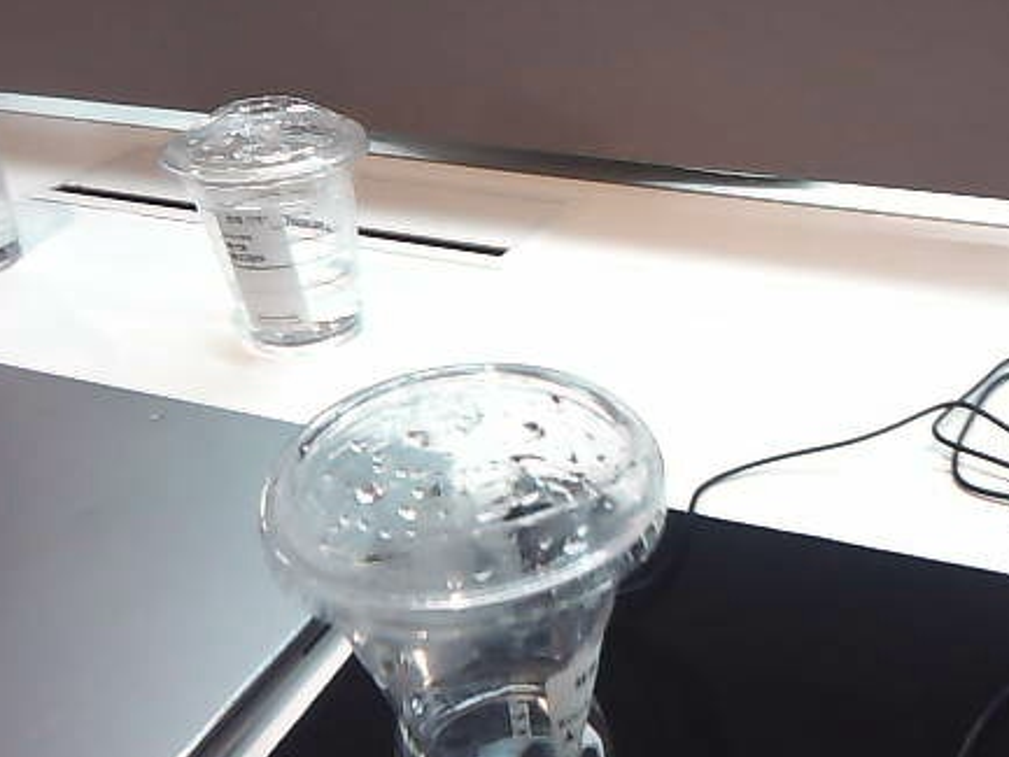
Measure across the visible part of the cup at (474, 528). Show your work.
True size ≈ 10.4 cm
Edges: (400, 377), (582, 747)
Size in pixels = √((582 − 400)² + (747 − 377)²) = 412 px
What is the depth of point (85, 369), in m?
0.549
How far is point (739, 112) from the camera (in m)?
0.685
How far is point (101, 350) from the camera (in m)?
0.566
